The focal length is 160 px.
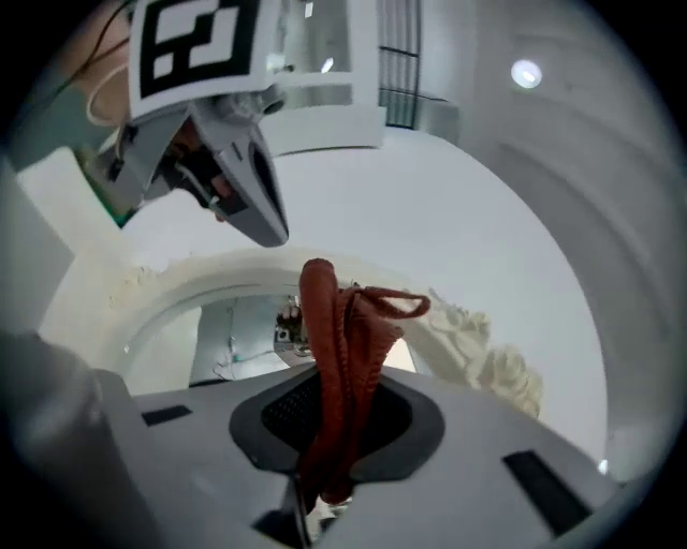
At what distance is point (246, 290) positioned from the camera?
0.223m

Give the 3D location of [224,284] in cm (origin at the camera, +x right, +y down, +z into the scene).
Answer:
(-18.1, 1.4, 21.5)

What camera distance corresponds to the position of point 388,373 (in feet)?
0.262

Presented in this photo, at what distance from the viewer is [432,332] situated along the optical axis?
154mm

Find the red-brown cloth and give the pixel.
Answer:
(341, 344)

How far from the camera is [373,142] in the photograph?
31.28 inches

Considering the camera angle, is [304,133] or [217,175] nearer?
[217,175]

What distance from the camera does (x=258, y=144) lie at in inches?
3.82

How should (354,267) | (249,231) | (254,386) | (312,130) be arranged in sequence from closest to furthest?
(254,386)
(249,231)
(354,267)
(312,130)

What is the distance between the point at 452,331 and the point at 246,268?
10.36 inches

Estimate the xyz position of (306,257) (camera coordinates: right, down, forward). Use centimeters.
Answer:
(-5.0, -2.4, 21.5)

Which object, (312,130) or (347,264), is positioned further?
(312,130)

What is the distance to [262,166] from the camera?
0.114m

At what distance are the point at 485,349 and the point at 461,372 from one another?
0.115 feet

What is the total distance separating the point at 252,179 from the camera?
87 millimetres

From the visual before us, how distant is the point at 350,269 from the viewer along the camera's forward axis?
0.664 ft

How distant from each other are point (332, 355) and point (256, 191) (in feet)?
0.365

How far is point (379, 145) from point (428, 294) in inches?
40.69
